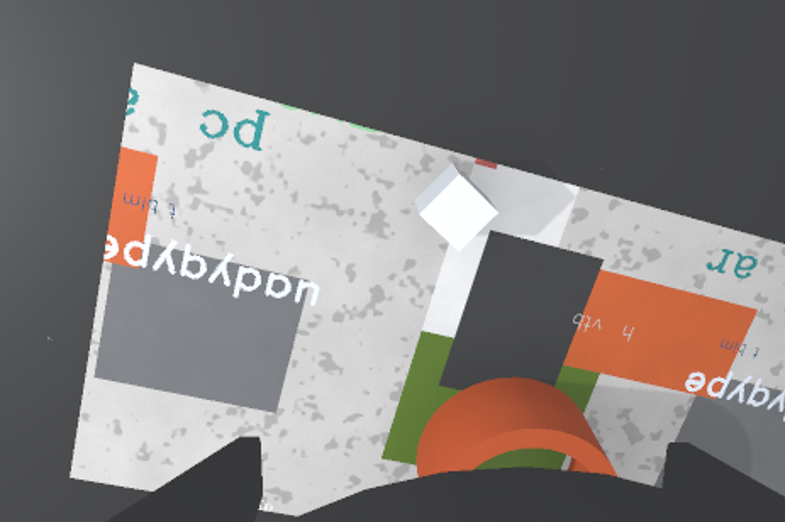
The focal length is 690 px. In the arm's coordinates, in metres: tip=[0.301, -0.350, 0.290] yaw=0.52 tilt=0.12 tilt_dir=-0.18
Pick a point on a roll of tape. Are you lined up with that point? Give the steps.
Roll of tape: pixel (507, 426)
Spot straight below the gripper: (401, 205)
Offset right in the picture: about 0.048 m
Offset up in the picture: about -0.094 m
Picture right, in the arm's axes = (cos(yaw), sin(yaw)) = (cos(0.52), sin(0.52)) = (0.868, 0.497)
Picture up, in the arm's axes = (-sin(yaw), cos(yaw)) = (-0.497, 0.868)
Move = offset right * picture right + offset up * picture up = 0.048 * (0.868, 0.497) + (-0.094) * (-0.497, 0.868) = (0.088, -0.058) m
New position = tip + move = (0.301, -0.350) + (0.088, -0.058) = (0.389, -0.408) m
Distance to move = sqrt(0.088^2 + (-0.058)^2) = 0.105 m
Lined up (within 0.02 m)? 0.105 >= 0.02, so no
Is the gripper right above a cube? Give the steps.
Cube: pixel (455, 207)
Spot straight below the gripper: (401, 205)
Offset right in the picture: about 0.021 m
Offset up in the picture: about 0.005 m
Picture right, in the arm's axes = (cos(yaw), sin(yaw)) = (cos(0.52), sin(0.52)) = (0.868, 0.497)
Picture up, in the arm's axes = (-sin(yaw), cos(yaw)) = (-0.497, 0.868)
Move = offset right * picture right + offset up * picture up = 0.021 * (0.868, 0.497) + 0.005 * (-0.497, 0.868) = (0.016, 0.015) m
New position = tip + move = (0.301, -0.350) + (0.016, 0.015) = (0.317, -0.335) m
Distance to move = sqrt(0.016^2 + 0.015^2) = 0.022 m
Lined up (within 0.02 m)? 0.022 >= 0.02, so no
